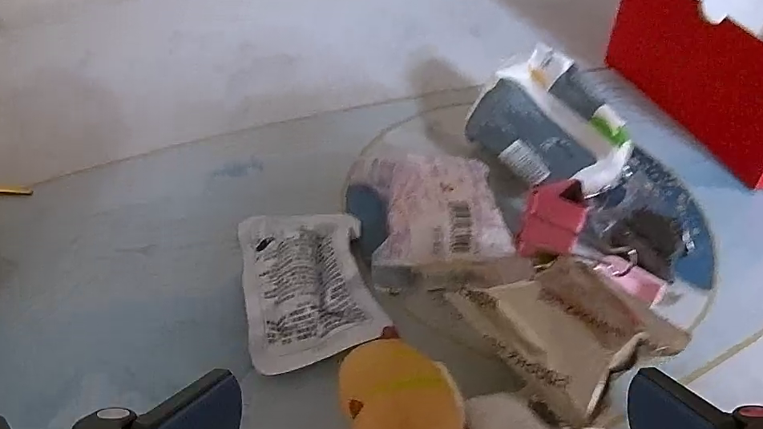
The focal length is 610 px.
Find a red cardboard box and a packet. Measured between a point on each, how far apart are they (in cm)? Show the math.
Red cardboard box: at (747, 57), depth ≈ 40.2 cm
Packet: at (311, 306), depth ≈ 29.5 cm
Offset in the image plane ≈ 34.2 cm
Depth offset = 40.2 - 29.5 = 10.7 cm
Distance = √(offset in the image plane² + depth offset²) = √(34.2² + 10.7²) = 35.8 cm
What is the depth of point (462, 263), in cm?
30.3
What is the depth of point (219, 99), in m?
0.44
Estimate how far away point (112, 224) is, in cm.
33.6
